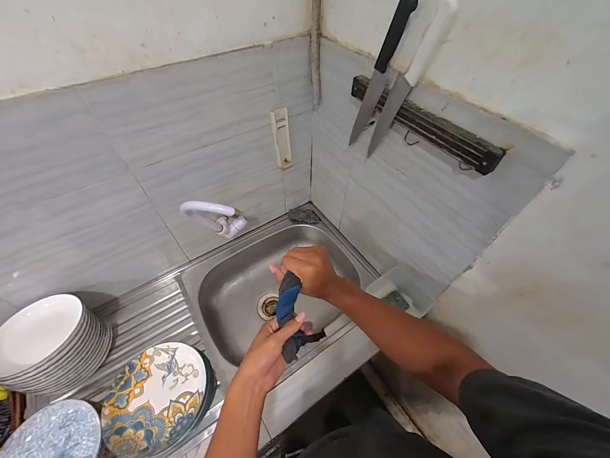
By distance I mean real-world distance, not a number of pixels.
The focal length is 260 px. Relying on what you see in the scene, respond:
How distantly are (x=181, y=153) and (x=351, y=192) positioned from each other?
47.5cm

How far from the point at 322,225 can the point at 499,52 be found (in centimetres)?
71.2

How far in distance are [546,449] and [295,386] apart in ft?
1.766

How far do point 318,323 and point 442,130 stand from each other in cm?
63.6

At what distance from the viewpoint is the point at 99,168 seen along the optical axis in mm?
559

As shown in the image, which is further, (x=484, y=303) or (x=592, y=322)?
(x=484, y=303)

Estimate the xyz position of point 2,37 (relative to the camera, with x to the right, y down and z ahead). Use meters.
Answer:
(-0.442, -0.280, 0.381)

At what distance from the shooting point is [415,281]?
0.713m

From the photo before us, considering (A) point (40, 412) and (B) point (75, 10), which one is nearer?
(B) point (75, 10)

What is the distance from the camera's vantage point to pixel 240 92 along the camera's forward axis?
60.6cm

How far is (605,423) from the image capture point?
0.239m

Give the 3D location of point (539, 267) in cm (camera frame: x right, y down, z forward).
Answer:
(39.6, 6.5, 43.9)

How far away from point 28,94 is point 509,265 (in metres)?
0.884

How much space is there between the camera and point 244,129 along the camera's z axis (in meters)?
0.672

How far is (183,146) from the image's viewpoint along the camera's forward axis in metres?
0.629

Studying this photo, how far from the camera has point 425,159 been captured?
0.530 m

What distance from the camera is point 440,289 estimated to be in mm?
660

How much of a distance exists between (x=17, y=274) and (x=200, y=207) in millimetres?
478

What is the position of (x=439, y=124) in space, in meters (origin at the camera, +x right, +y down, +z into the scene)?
(0.233, -0.180, 0.449)

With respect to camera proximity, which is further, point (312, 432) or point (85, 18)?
point (312, 432)

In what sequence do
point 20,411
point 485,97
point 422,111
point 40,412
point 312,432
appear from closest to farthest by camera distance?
point 485,97
point 422,111
point 40,412
point 20,411
point 312,432

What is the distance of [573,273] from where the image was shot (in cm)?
40.2

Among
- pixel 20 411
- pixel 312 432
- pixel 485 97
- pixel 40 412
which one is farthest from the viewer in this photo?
pixel 312 432
